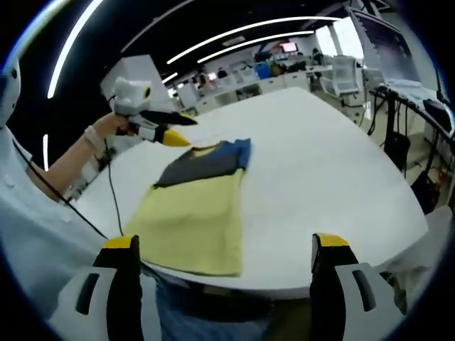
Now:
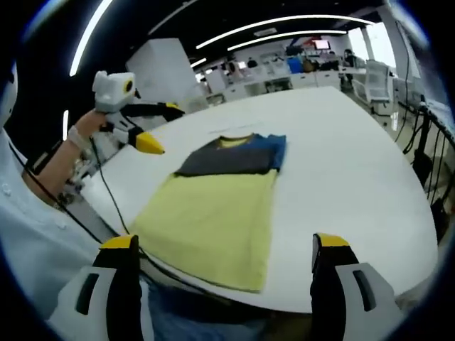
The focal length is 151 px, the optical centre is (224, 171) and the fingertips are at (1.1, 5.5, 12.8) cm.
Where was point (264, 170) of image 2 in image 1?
[231, 171]
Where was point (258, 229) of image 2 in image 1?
[229, 221]
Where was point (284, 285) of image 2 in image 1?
[258, 266]
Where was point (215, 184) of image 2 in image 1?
[190, 189]
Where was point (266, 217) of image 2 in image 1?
[235, 210]
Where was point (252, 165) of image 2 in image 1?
[220, 169]
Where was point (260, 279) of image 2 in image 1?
[236, 264]
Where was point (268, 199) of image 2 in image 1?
[236, 195]
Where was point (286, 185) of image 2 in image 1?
[253, 181]
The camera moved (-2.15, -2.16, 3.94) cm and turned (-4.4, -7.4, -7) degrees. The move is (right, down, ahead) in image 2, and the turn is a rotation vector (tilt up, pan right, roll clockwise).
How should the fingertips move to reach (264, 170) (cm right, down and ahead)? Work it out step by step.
In image 1: (231, 171)
Lens distortion: small
With the camera's turn undone = (231, 171) rotated by (4.4, 7.4, 7) degrees = (251, 161)
Parallax in x = 251 - 264 = -13 px
Pixels from centre = 251 - 224 = 27 px
Depth = (focal length · move right - pixels from centre · move ahead) / parallax = (151 · (-2.15) - 27 · 3.94) / (-13) = (-324.65 - 106.38) / (-13) = -431.03 / (-13) = 33.2 cm
Right of the camera ≈ 8.9 cm
Down from the camera ≈ 0.0 cm
Offset = (right, down, depth) - fingertips = (8.9, 0.0, 33.2) - (1.1, 5.5, 12.8) = (7.8, -5.5, 20.4) cm
Between the fingers? no
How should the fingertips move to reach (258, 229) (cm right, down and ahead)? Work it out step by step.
In image 1: (229, 221)
Lens distortion: too large to triangulate
Depth by eye ≈ 23.0 cm
Right of the camera ≈ 5.5 cm
Down from the camera ≈ 9.5 cm
Offset = (right, down, depth) - fingertips = (5.5, 9.5, 23.0) - (1.1, 5.5, 12.8) = (4.4, 4.0, 10.2) cm
Between the fingers? no
